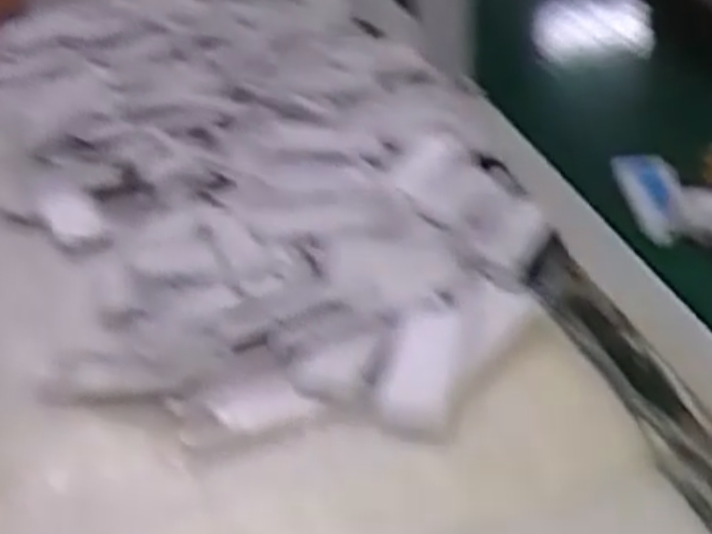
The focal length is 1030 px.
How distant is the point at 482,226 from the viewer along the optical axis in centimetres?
70.3

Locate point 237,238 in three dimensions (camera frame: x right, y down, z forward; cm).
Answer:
(-7.5, -1.8, 65.4)

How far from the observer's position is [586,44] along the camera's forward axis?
1.743m

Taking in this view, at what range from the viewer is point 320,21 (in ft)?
3.356

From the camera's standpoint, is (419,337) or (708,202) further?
(708,202)

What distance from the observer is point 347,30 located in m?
1.009

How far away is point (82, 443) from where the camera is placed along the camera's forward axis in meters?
0.570

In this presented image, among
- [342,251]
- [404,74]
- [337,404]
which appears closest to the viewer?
[337,404]

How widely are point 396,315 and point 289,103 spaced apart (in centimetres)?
29.9

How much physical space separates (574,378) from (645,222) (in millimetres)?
228

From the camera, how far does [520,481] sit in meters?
0.517

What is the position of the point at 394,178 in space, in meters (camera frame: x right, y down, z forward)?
(0.028, -0.063, 0.738)

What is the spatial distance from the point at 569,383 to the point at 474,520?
11.5cm

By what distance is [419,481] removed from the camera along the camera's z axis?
0.526m

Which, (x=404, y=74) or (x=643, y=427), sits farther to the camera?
(x=404, y=74)

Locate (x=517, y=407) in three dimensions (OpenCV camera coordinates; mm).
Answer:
(88, 76, 561)

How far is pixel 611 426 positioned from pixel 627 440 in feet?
0.036

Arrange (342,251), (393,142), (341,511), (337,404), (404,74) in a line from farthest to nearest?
(404,74) > (393,142) > (342,251) > (337,404) > (341,511)

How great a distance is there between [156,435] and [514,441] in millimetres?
193

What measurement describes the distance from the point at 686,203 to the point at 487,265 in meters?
0.165

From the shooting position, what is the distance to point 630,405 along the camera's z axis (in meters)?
0.571

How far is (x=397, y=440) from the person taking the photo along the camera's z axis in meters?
0.550
